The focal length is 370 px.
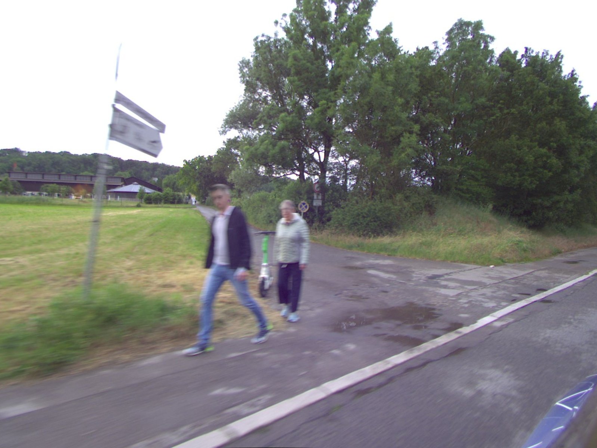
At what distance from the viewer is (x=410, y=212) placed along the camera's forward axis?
1731 cm

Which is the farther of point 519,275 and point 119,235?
point 119,235

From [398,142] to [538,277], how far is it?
10.0 metres

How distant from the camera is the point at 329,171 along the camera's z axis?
71.5ft

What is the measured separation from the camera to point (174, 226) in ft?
74.5

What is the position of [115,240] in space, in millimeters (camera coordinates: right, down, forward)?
(-7097, 619, 13899)

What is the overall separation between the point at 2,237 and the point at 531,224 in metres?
25.0

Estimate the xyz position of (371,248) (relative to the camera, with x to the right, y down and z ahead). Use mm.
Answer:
(2800, 910, 14674)

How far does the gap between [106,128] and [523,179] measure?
20.3 m

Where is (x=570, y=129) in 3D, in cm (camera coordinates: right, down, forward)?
(1370, -462, 1981)

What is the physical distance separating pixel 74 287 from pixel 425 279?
741 cm

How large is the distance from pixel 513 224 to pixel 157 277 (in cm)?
1722

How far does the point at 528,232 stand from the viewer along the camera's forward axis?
690 inches

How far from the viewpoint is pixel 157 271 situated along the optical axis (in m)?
8.22

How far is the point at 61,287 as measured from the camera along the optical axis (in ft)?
20.3

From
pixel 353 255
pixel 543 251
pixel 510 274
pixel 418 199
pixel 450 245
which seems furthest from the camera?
pixel 418 199

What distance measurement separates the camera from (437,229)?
52.7ft

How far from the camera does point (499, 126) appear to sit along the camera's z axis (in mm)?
24736

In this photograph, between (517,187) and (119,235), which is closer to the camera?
(119,235)

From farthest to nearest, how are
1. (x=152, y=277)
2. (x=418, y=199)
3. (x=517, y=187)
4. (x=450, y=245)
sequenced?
(x=517, y=187), (x=418, y=199), (x=450, y=245), (x=152, y=277)

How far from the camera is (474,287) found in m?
8.32

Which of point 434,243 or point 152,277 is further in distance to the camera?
point 434,243

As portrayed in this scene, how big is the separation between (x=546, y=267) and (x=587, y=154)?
587 inches
